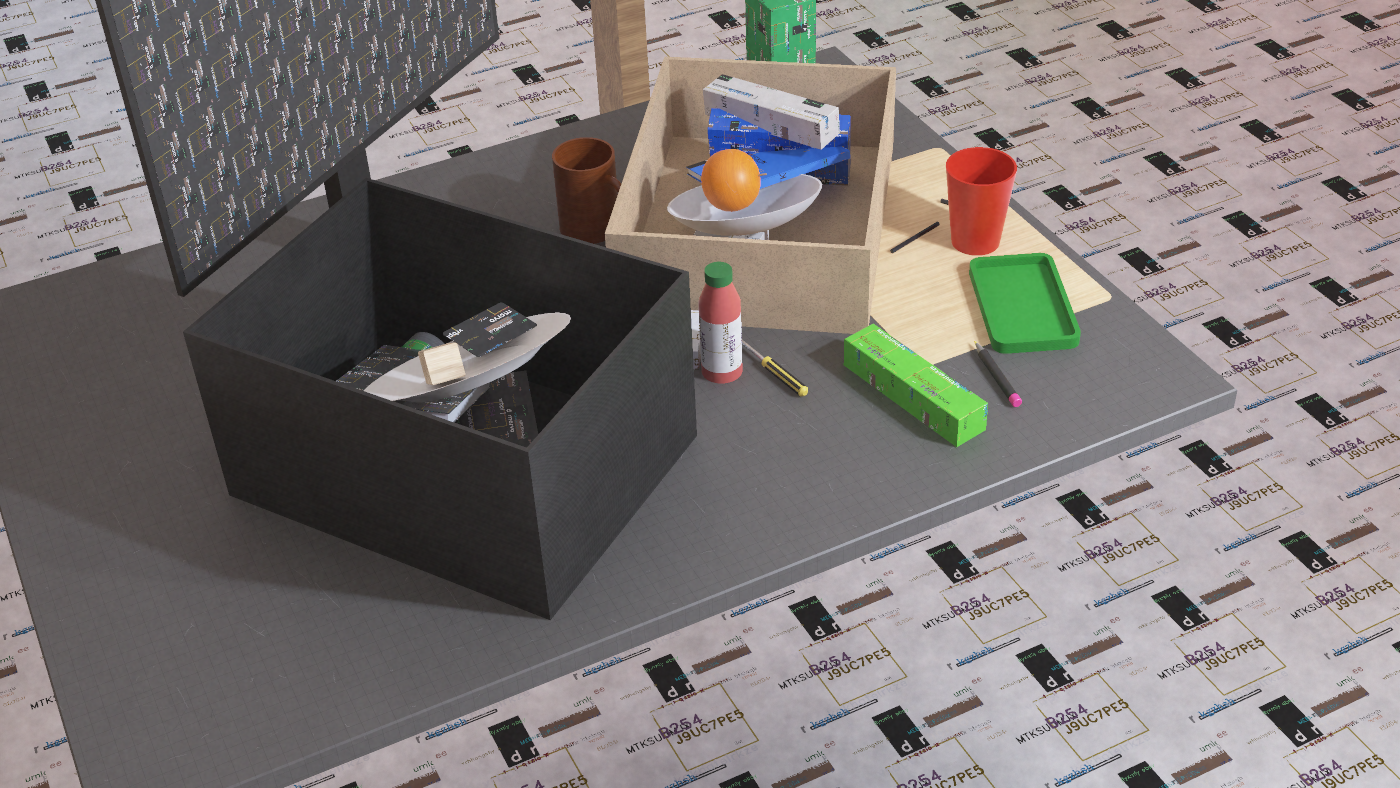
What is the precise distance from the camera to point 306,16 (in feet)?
6.422

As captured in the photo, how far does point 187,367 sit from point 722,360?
619mm

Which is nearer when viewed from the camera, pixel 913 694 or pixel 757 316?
pixel 757 316

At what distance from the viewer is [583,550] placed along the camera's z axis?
175.7cm

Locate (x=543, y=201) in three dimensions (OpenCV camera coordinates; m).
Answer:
(-0.200, -0.246, 2.289)

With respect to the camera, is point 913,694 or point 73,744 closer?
point 73,744

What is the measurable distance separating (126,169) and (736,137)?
6.656ft

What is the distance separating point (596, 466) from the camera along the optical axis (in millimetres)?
1729

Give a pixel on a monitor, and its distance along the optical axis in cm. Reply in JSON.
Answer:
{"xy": [271, 102], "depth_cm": 194.7}

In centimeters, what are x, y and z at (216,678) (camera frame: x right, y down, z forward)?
(-45.8, 27.0, 169.4)

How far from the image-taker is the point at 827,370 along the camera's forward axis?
2010 millimetres

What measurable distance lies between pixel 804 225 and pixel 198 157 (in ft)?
2.444

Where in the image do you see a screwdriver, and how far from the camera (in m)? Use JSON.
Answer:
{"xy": [780, 372], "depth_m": 1.991}

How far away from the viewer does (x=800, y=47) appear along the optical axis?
7.651ft

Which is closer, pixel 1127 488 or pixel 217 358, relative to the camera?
pixel 217 358

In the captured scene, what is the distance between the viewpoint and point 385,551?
1.805m

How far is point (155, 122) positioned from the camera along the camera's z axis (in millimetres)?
1796

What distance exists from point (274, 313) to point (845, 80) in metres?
0.829

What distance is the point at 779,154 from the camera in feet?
7.347
